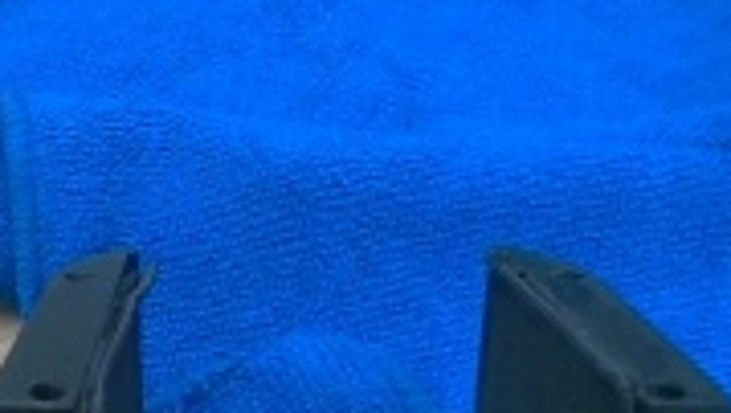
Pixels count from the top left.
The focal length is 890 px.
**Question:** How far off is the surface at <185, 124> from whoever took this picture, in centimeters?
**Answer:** Roughly 18.1 centimeters.

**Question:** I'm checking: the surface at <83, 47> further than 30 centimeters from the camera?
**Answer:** No

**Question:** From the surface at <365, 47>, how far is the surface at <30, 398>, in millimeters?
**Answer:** roughly 172 millimeters

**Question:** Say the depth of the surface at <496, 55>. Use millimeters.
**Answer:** About 230 millimeters from the camera.

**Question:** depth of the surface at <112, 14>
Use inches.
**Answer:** About 9.1 inches from the camera.

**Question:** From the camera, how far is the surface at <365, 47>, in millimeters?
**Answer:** Somewhere near 229 millimeters.

